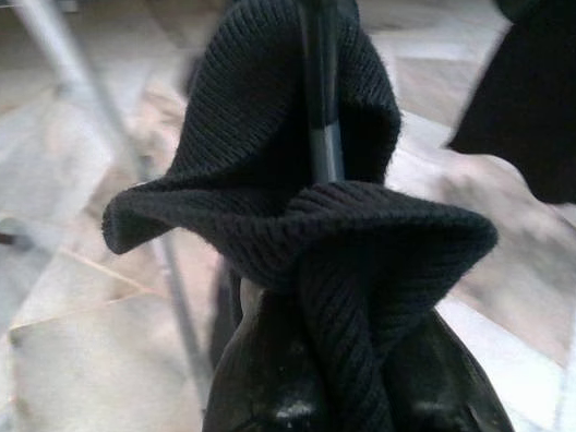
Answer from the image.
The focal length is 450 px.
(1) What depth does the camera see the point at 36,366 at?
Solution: ~71.4 centimeters.
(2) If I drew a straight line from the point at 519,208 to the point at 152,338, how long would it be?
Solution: ~76.0 centimeters.
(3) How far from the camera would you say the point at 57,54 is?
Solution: ~31.0 centimeters.
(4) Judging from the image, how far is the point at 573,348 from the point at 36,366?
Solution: ~90.7 centimeters.
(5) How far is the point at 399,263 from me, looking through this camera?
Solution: ~6.1 centimeters.
